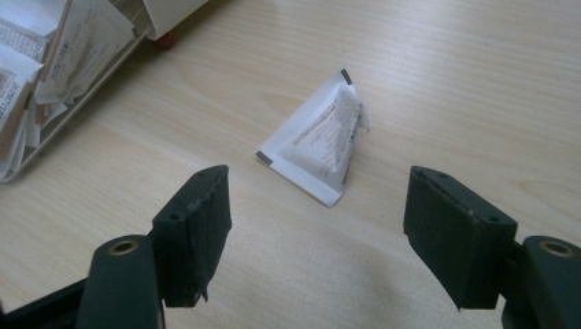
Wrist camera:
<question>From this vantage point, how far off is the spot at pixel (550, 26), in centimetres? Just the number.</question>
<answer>22.1</answer>
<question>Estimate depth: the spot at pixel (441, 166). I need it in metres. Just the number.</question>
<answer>0.152</answer>
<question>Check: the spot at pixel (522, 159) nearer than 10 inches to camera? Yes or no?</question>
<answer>Yes.</answer>
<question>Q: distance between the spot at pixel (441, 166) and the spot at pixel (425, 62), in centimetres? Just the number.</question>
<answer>8.7</answer>
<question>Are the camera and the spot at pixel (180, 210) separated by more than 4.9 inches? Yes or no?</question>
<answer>No.</answer>
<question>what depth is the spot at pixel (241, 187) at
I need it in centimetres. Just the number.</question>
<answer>14.9</answer>
